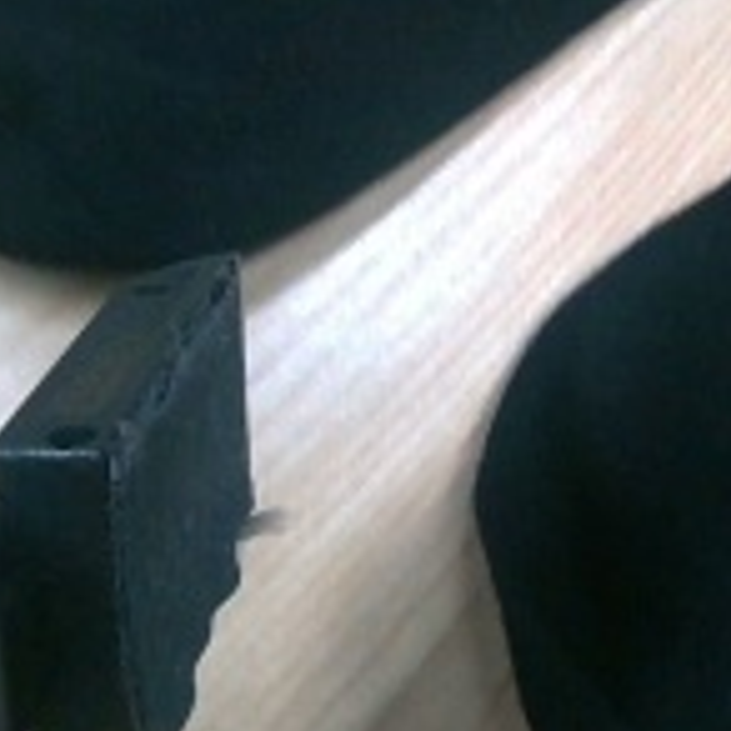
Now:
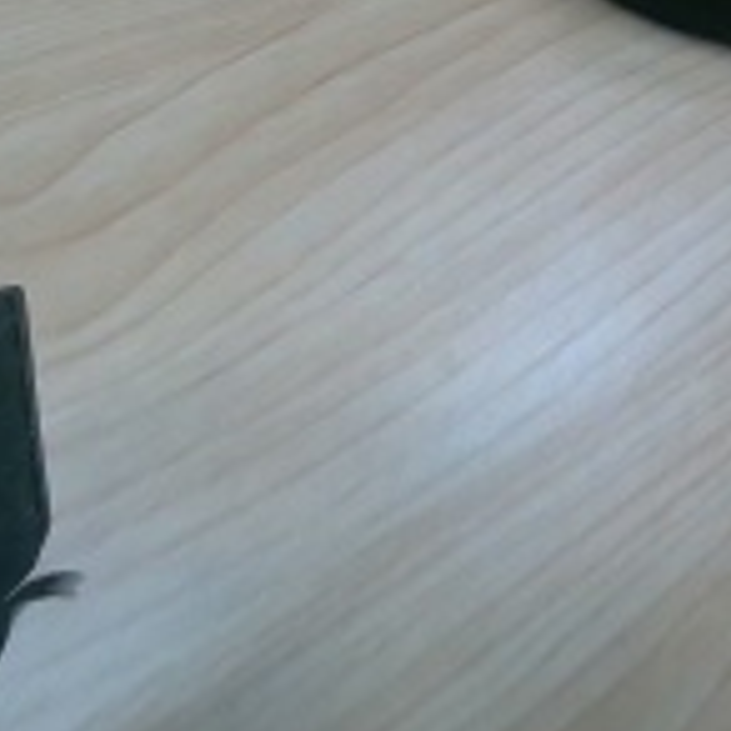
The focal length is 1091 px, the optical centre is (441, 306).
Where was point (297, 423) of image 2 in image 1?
out of view
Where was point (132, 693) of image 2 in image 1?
out of view
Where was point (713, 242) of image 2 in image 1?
out of view
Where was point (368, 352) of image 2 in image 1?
out of view
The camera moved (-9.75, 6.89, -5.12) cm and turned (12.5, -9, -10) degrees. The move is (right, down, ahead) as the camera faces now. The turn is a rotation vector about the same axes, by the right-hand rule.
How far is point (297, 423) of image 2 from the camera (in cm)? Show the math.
In image 1: out of view, so can't triangulate
Depth ≈ 14.0 cm
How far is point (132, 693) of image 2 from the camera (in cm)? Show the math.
In image 1: out of view, so can't triangulate
Depth ≈ 11.8 cm
